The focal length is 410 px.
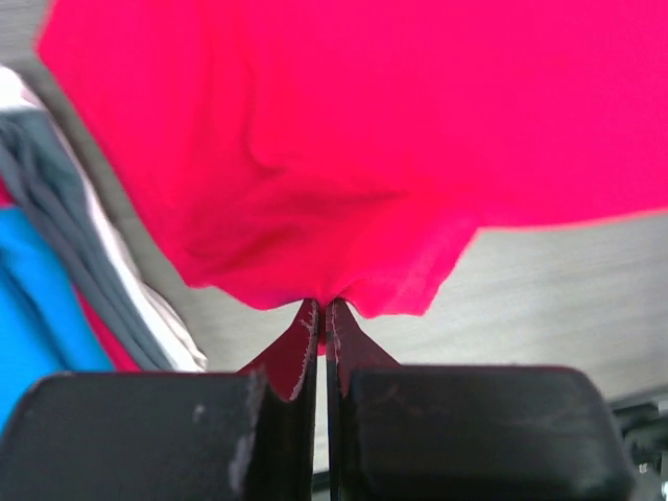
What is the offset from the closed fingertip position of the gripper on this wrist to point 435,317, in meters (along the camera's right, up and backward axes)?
(0.081, -0.032, -0.165)

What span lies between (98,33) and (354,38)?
0.147m

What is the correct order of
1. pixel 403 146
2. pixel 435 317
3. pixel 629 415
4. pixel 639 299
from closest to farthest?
pixel 403 146, pixel 435 317, pixel 639 299, pixel 629 415

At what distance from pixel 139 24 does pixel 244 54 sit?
0.060 metres

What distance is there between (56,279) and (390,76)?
22.0 cm

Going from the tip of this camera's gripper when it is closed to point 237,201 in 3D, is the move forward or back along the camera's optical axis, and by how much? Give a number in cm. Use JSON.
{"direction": "forward", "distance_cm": 11.4}

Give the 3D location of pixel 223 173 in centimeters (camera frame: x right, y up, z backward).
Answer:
(-7.0, 5.0, -26.0)

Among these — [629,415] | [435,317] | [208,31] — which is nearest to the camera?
[208,31]

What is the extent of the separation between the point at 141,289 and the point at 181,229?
0.146ft

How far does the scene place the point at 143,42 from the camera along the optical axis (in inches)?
9.15

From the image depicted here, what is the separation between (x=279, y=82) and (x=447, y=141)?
114mm

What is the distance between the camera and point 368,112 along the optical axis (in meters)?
0.262

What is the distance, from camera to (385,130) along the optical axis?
266 millimetres

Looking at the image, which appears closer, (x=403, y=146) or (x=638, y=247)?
(x=403, y=146)

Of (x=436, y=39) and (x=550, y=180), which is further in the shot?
(x=550, y=180)

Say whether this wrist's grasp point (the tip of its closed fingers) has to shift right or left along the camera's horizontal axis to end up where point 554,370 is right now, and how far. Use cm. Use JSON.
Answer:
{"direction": "right", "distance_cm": 2.2}

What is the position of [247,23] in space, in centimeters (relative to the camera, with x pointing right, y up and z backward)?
(-5.1, 13.5, -23.8)

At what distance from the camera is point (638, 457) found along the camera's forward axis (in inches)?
14.42

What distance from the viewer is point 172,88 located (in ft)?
0.793

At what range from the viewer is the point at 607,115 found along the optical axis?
0.913ft

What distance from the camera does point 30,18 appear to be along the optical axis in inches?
9.01

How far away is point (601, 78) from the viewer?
273mm

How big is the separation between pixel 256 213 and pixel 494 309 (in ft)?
0.647

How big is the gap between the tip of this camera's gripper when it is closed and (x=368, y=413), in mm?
117

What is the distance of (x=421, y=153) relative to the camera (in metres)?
0.271

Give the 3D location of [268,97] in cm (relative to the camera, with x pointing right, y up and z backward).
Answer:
(-4.1, 9.6, -25.1)

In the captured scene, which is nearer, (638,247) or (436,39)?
(436,39)
